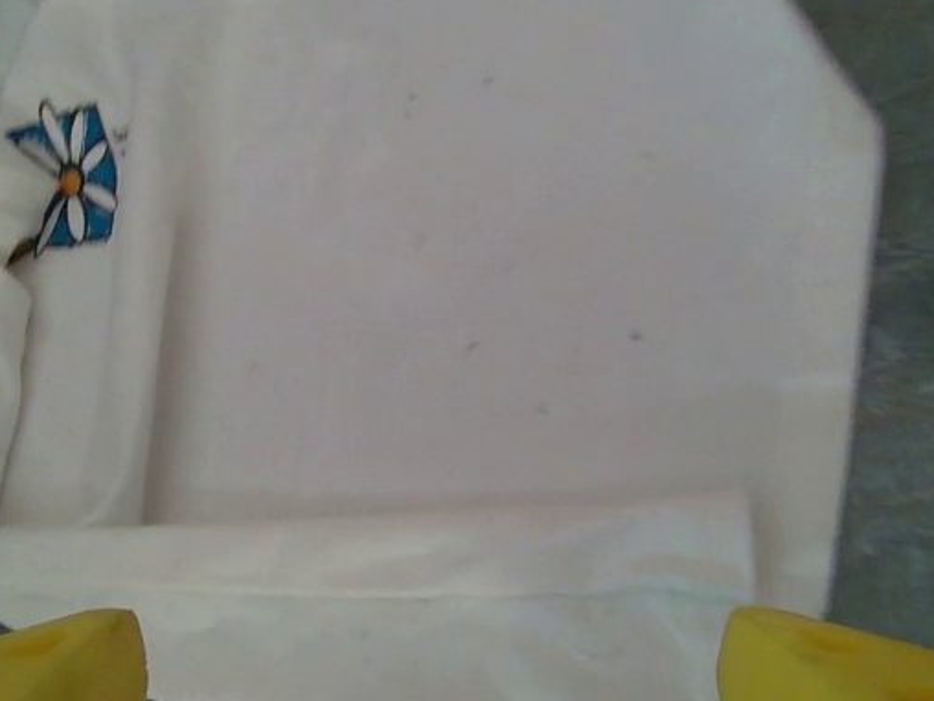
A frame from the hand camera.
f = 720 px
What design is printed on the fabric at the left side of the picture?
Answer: A white daisy on blue
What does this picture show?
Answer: A whitish piece of cloth with folds and a printed flower lies on a dark grey surface, with two yellow gripper tips at the bottom corners.
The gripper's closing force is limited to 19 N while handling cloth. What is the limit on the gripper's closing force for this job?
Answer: 19 N
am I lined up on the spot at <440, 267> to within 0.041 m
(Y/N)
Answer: Y
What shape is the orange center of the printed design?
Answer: Round
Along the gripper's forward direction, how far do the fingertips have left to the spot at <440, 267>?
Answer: 0.212 m
